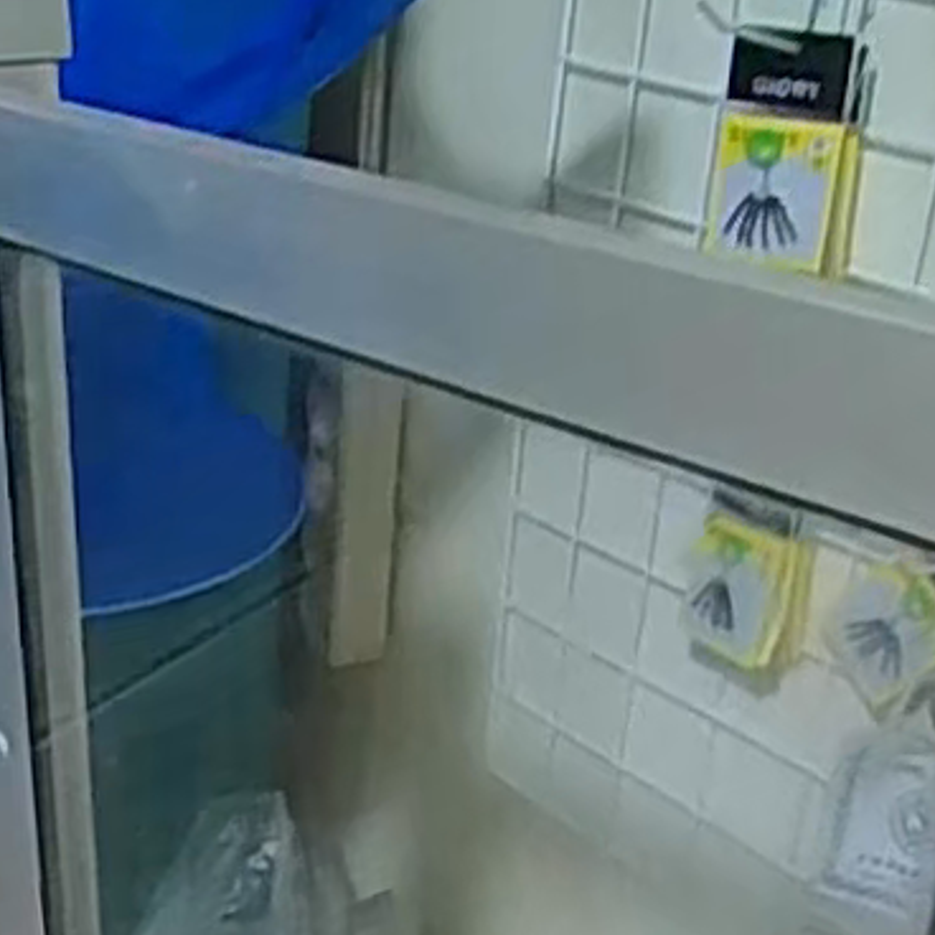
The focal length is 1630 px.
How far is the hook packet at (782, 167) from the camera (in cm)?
67.8
